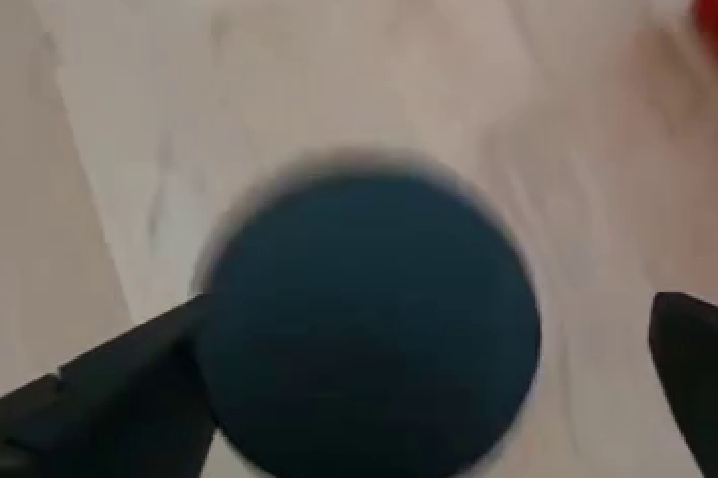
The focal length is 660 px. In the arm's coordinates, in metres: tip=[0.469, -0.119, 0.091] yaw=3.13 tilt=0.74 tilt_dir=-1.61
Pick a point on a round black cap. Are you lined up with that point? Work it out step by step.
Round black cap: at (370, 335)
Where the gripper would land if lowered vertically: (440, 319)
Error right in the picture ≈ -0.012 m
Error up in the picture ≈ -0.006 m
Picture right, in the arm's axes = (cos(yaw), sin(yaw)) = (cos(3.13), sin(3.13)) = (-1.000, 0.012)
Picture up, in the arm's axes = (-sin(yaw), cos(yaw)) = (-0.012, -1.000)
Move = error right × picture right + error up × picture up = -0.012 × (-1.000, 0.012) + (-0.006) × (-0.012, -1.000) = (0.012, 0.006) m
Target = tip + move = (0.469, -0.119) + (0.012, 0.006) = (0.481, -0.113) m
Distance to move = √(0.012² + 0.006²) = 0.013 m
Lined up (within 0.02 m)? 0.013 < 0.02, so yes
